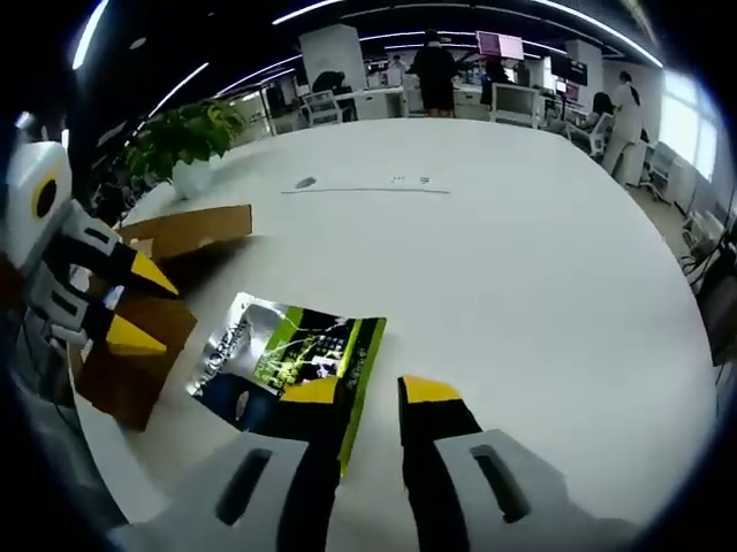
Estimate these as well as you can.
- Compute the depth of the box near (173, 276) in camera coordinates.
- 286 millimetres
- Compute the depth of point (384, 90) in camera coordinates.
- 2492 millimetres
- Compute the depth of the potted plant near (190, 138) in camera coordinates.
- 439 millimetres
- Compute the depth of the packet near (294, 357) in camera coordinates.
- 173 millimetres
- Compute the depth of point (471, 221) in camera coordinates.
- 261 millimetres
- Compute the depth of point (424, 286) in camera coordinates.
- 206 millimetres
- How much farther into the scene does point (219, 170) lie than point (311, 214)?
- 389 millimetres
